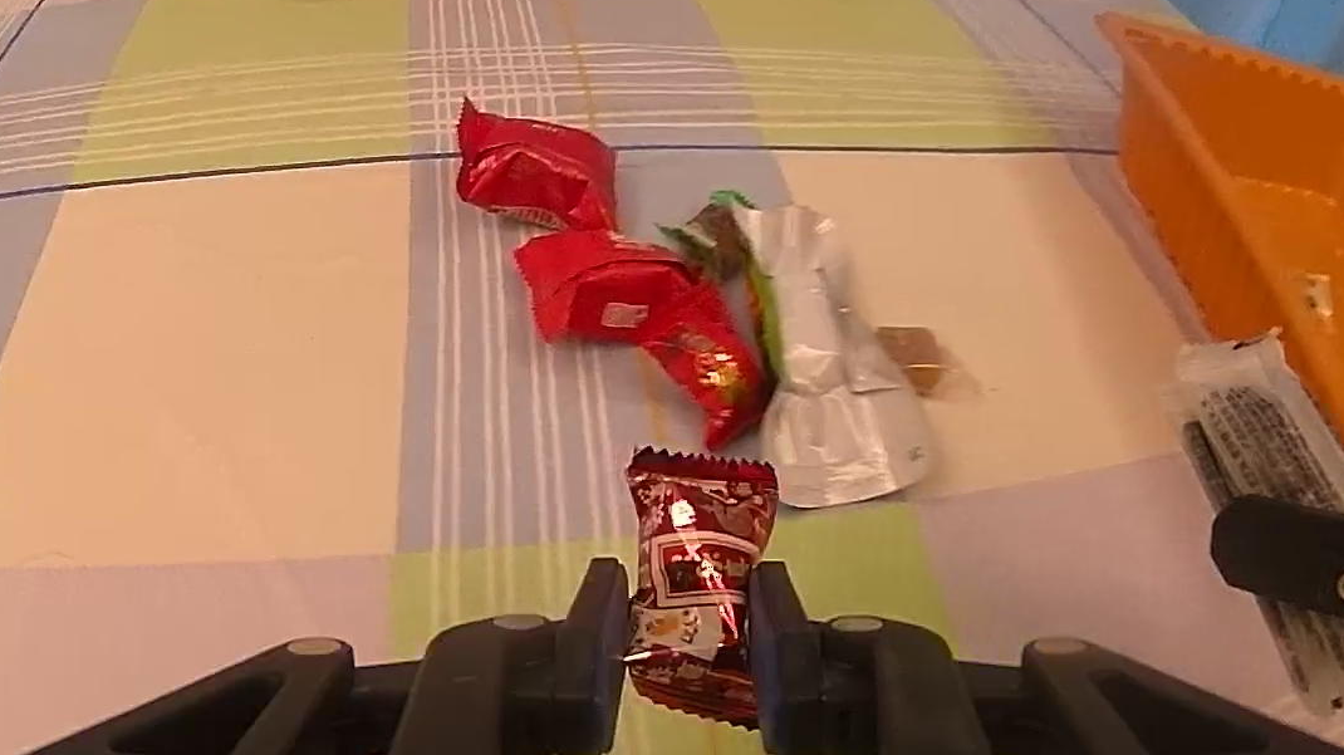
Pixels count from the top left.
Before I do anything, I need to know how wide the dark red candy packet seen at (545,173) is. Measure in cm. ~3.6 cm
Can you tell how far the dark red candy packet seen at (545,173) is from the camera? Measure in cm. ~31.3 cm
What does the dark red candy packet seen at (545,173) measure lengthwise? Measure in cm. ~5.6 cm
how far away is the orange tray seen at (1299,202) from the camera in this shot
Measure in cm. ~42.9 cm
